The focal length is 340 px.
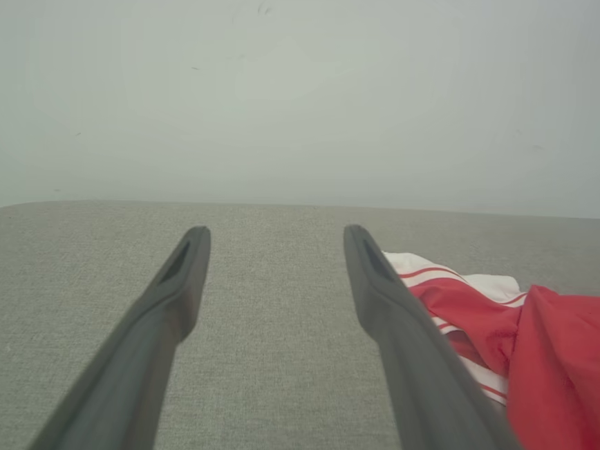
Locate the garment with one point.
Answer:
(594, 361)

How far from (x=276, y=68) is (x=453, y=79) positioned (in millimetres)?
307

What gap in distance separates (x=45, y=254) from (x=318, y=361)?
299mm

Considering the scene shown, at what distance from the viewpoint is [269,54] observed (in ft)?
1.743

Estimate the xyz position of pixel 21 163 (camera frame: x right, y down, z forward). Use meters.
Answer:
(-0.503, -0.110, 0.575)

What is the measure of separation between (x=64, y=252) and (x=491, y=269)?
46.1cm

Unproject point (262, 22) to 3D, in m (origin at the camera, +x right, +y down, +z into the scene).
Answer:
(-0.059, -0.314, 0.507)

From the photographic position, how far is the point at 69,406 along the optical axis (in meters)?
0.055

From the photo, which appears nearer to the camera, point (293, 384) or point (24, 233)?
point (293, 384)

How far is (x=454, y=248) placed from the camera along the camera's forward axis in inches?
16.26

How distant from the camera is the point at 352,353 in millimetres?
266

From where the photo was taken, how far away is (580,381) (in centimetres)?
20.1

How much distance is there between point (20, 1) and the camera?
17.92 inches

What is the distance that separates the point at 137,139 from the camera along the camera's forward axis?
575mm

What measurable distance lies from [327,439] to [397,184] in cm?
53.3

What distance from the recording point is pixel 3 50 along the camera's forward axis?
484mm

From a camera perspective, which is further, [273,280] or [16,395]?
[273,280]

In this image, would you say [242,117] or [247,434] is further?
[242,117]
